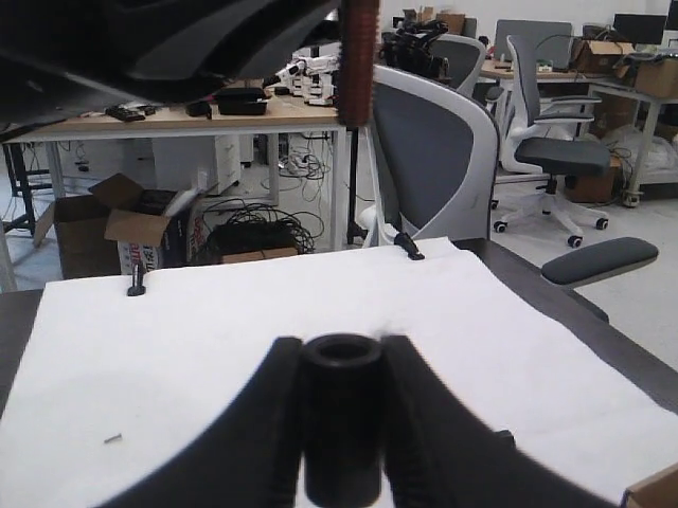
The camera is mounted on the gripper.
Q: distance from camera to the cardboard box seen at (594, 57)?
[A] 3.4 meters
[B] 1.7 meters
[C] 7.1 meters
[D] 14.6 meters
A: A
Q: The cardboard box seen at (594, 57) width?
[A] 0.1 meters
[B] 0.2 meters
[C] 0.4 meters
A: B
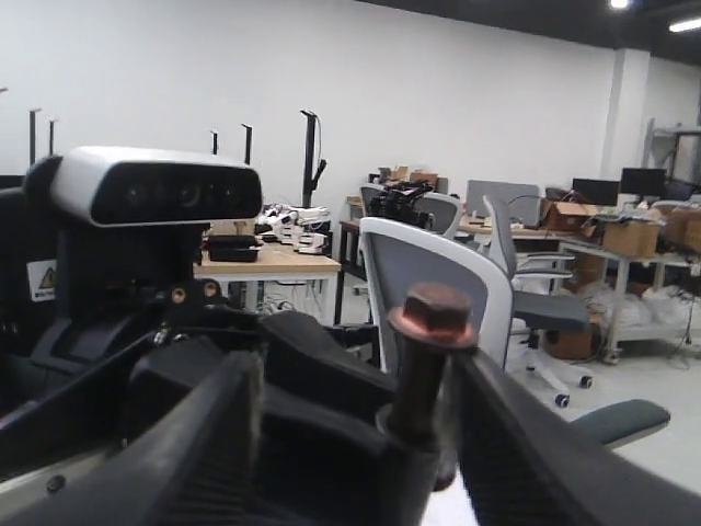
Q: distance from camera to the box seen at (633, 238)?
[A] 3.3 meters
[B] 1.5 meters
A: A
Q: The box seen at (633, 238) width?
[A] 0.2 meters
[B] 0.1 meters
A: A
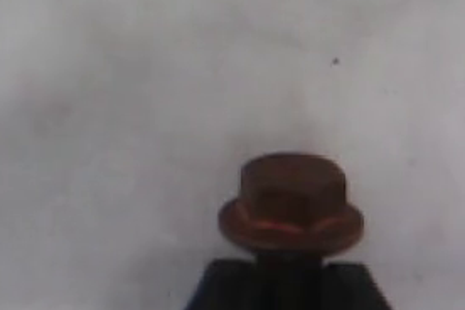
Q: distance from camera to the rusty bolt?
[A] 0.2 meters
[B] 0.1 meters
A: B
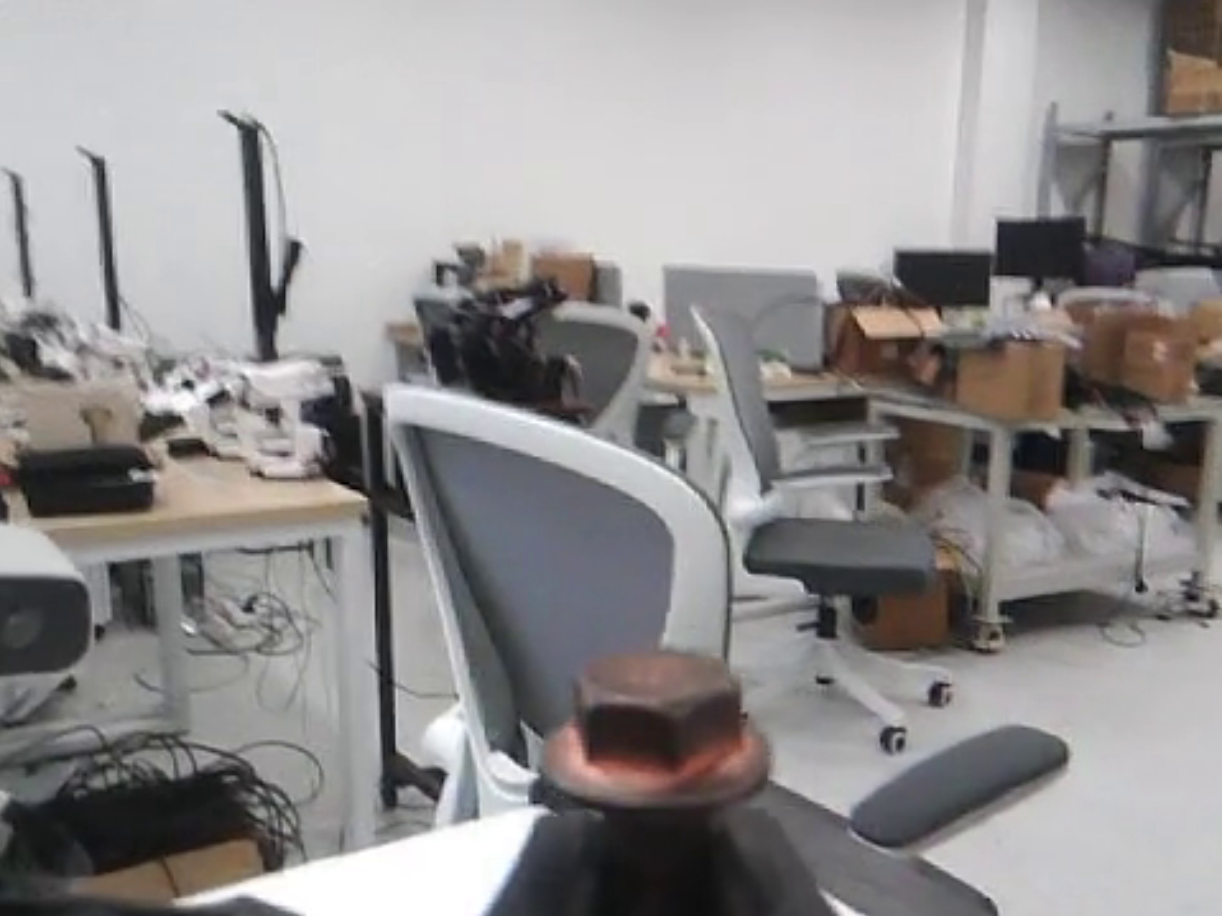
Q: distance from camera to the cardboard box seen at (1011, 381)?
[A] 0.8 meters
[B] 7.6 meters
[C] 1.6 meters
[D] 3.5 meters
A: D
